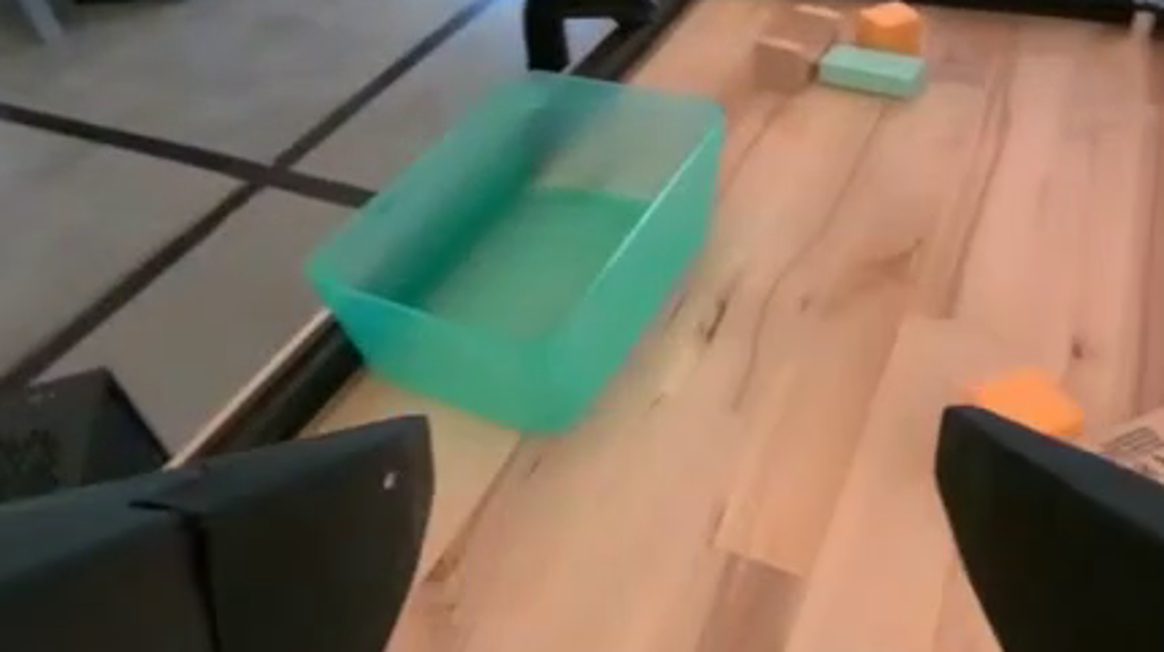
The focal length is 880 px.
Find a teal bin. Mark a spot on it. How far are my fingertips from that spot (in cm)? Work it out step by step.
Where the fingertips would meet: pixel (685, 452), depth ≈ 11.0 cm
Teal bin: pixel (496, 277), depth ≈ 45.6 cm
Forward = object depth − fingertip depth = 45.6 − 11.0 = 34.6 cm
Right of the fingertips ≈ -6.6 cm
Down from the fingertips ≈ -3.0 cm
Total distance = √(forward² + right² + down²) = √(34.6² + (-6.6)² + (-3.0)²) = 35.4 cm
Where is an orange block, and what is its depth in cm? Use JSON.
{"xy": [886, 28], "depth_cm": 56.1}
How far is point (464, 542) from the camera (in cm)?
34.2
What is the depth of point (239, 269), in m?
1.88
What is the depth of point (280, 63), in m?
2.59
